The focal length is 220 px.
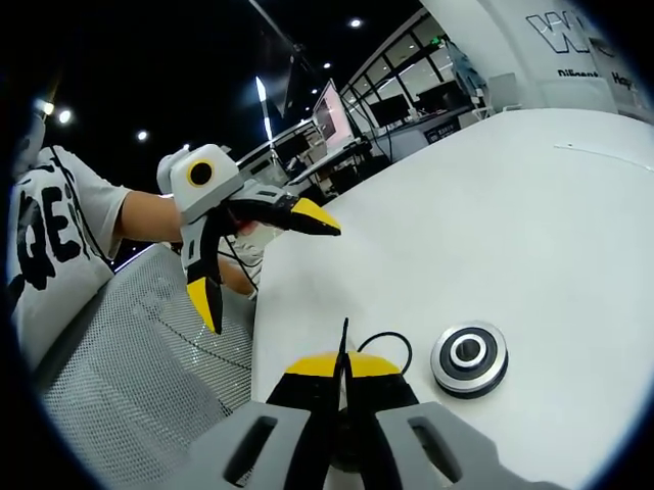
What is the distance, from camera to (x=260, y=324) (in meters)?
0.259

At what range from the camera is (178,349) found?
0.165 m

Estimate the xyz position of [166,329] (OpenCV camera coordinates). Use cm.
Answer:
(-18.4, 8.3, 17.2)

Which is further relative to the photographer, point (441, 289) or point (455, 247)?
point (455, 247)

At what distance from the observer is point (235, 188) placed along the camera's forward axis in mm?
210

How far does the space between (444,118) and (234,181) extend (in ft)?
6.151

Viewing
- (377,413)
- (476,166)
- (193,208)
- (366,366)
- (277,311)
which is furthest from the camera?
(476,166)

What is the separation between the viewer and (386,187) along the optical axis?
0.462 meters

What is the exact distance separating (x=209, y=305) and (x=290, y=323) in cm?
10.7

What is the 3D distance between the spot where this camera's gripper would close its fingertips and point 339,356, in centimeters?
2.9

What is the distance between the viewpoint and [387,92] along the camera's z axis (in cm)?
278.8

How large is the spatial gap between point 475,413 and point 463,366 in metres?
0.031

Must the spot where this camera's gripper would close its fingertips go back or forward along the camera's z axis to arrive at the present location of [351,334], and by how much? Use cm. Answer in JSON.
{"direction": "forward", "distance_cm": 4.6}

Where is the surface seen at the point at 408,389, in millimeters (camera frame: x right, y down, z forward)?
(27, 51, 66)

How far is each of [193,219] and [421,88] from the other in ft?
11.358

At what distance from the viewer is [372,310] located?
0.182m

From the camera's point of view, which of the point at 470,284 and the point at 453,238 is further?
the point at 453,238

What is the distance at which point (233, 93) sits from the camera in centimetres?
215.6

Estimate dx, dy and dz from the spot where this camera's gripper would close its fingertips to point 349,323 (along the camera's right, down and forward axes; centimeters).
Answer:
(0.9, 0.0, 5.8)

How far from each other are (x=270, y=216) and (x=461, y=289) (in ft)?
0.593

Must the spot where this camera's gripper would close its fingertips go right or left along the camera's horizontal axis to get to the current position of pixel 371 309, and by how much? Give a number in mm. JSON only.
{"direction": "right", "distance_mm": 27}

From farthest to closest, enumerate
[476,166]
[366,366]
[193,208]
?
[476,166]
[193,208]
[366,366]

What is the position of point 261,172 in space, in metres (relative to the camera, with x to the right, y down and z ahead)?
(-1.292, -1.404, 3.444)

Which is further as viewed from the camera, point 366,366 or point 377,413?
point 366,366

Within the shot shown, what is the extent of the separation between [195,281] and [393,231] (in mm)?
237

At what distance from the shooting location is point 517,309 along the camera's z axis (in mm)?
101

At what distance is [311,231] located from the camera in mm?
189
